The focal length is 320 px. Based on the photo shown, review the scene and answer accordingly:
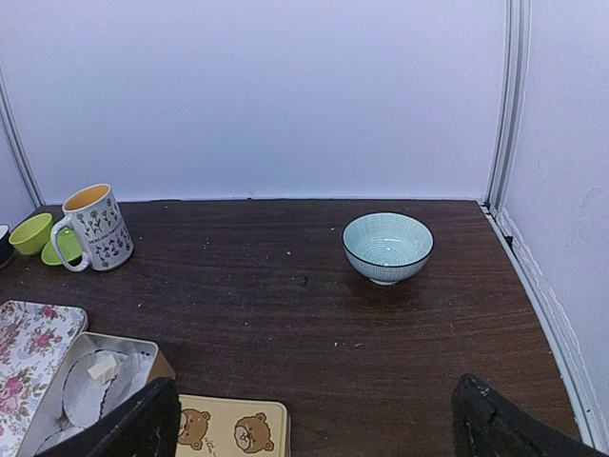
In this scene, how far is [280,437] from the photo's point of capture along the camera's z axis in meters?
0.231

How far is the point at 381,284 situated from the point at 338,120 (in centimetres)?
29.4

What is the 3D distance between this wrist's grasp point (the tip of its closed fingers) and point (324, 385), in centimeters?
21.9

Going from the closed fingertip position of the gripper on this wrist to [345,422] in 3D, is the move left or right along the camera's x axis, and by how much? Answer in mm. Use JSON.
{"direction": "right", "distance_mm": 31}

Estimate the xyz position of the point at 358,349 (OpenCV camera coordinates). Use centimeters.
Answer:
(5.2, 12.9, 32.0)

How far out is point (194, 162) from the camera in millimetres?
614

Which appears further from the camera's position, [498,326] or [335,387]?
[498,326]

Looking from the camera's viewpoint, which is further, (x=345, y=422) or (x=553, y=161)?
(x=553, y=161)

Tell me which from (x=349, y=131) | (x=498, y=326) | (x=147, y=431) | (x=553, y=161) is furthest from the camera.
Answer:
(x=349, y=131)

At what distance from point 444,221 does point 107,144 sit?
0.710 meters

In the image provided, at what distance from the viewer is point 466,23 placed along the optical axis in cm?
41.0

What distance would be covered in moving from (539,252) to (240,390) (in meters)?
0.469

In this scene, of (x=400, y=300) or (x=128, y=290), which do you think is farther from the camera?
(x=128, y=290)

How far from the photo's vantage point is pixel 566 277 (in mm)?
341

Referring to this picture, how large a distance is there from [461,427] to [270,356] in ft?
0.868

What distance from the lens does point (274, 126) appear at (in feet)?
1.827

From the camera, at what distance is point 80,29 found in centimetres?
46.7

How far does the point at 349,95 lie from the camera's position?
510 mm

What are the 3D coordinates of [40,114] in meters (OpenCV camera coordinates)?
(-0.677, -0.282, 0.583)

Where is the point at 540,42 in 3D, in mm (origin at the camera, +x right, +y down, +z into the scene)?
(351, -279, 347)

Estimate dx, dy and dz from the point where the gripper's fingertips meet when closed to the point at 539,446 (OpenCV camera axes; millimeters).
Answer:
(49, -7, -46)

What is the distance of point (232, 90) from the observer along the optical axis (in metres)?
0.528

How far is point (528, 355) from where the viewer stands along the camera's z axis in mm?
277

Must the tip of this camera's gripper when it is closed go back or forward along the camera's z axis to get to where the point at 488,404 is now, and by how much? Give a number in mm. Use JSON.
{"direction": "back", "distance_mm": 24}

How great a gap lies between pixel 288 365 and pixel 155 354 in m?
0.133

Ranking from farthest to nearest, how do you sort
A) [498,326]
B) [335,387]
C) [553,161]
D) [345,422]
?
[553,161], [498,326], [335,387], [345,422]

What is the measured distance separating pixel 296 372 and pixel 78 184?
74.2 centimetres
